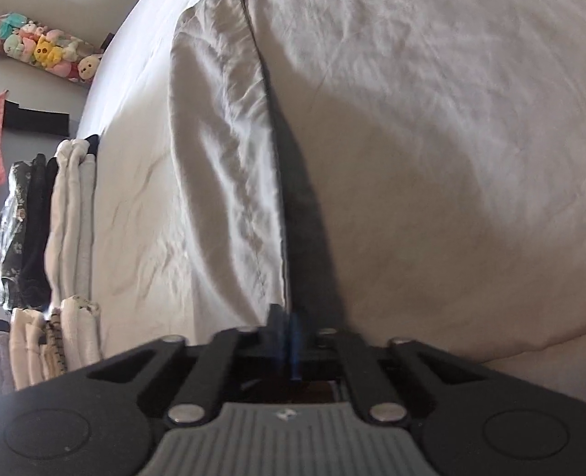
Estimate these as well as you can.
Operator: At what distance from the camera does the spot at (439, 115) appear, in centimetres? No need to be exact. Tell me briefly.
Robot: 16cm.
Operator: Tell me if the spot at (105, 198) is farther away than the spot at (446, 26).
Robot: yes
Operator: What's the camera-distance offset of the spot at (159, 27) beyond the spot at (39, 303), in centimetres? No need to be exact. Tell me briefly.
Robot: 11cm more distance.
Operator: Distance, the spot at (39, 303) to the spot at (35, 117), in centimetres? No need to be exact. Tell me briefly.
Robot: Just about 159cm.
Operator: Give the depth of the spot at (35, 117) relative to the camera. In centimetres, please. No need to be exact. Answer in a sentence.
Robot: The camera is 139cm from the spot at (35, 117).
